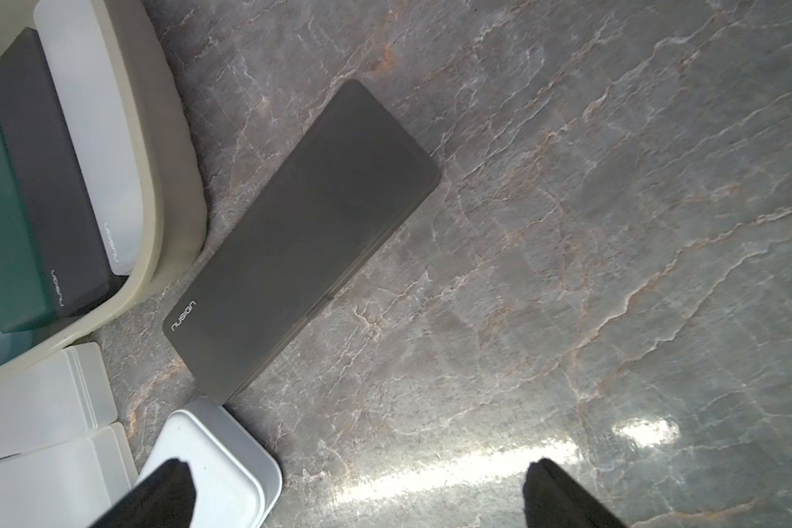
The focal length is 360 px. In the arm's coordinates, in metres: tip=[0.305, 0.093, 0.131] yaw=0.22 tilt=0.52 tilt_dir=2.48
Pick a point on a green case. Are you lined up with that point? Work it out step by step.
Green case: at (9, 252)
Going straight down, the gripper lands at: (428, 358)
Error right in the picture ≈ -0.325 m
Error up in the picture ≈ 0.054 m
Picture right, in the arm's axes = (cos(yaw), sin(yaw)) = (cos(0.22), sin(0.22)) = (0.976, 0.218)
Picture up, in the arm's axes = (-sin(yaw), cos(yaw)) = (-0.218, 0.976)
Move = error right × picture right + error up × picture up = -0.325 × (0.976, 0.218) + 0.054 × (-0.218, 0.976) = (-0.329, -0.018) m
New position = tip + move = (0.305, 0.093) + (-0.329, -0.018) = (-0.024, 0.075) m
Distance to move = √((-0.329)² + (-0.018)²) = 0.329 m
Lined up (within 0.02 m)? 0.329 ≥ 0.02, so no
